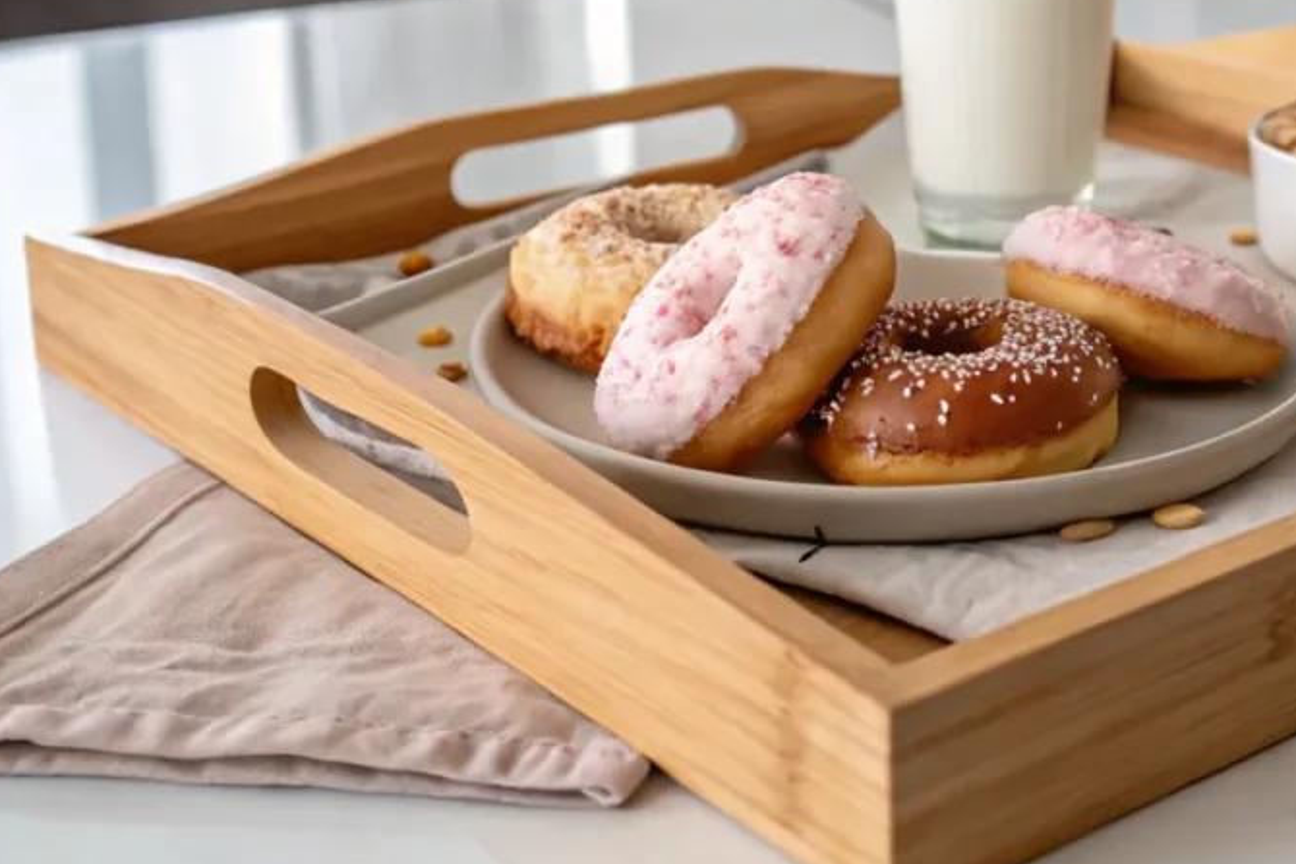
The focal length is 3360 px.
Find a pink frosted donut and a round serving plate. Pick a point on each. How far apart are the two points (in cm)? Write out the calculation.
Pink frosted donut: pixel (747, 325), depth ≈ 90.2 cm
Round serving plate: pixel (826, 509), depth ≈ 88.4 cm
Difference in the image plane ≈ 5.3 cm
Depth difference = 90.2 - 88.4 = 1.8 cm
Distance = sqrt(difference in the image plane^2 + depth difference^2) = sqrt(5.3^2 + 1.8^2) = 5.6 cm
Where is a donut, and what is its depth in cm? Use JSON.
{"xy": [968, 399], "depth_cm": 89.2}
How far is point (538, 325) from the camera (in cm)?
100.4
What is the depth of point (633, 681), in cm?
82.4
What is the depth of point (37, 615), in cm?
88.4
